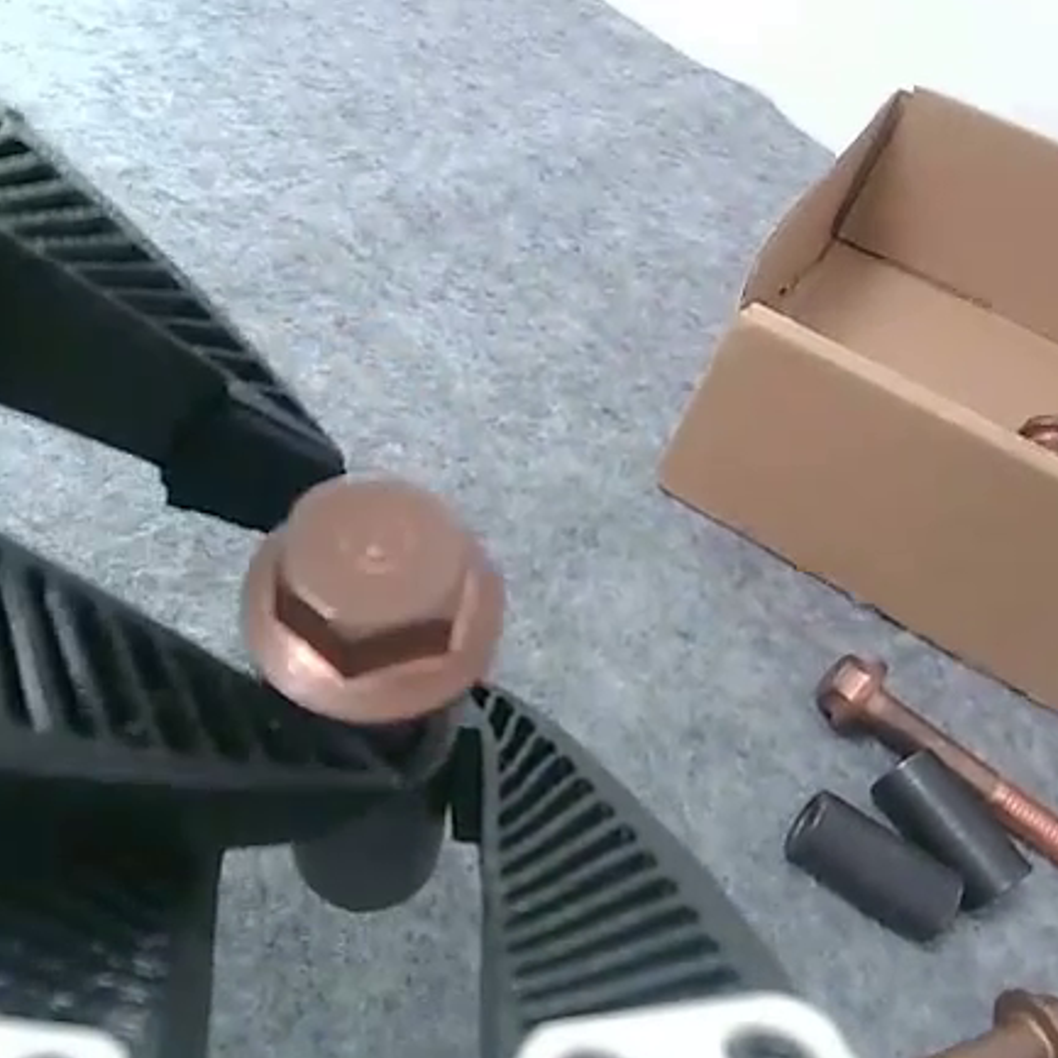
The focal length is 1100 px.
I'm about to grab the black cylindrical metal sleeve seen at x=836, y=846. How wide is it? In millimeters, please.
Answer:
Maybe 18 millimeters.
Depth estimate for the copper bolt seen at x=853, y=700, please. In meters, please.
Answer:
Close to 0.273 meters.
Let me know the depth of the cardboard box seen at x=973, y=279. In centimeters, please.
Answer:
I'd estimate 42.6 centimeters.
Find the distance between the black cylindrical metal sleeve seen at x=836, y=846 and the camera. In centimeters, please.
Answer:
24.4 centimeters from the camera.
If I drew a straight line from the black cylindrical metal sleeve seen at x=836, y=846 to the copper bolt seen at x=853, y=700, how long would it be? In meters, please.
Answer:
Somewhere around 0.043 meters.
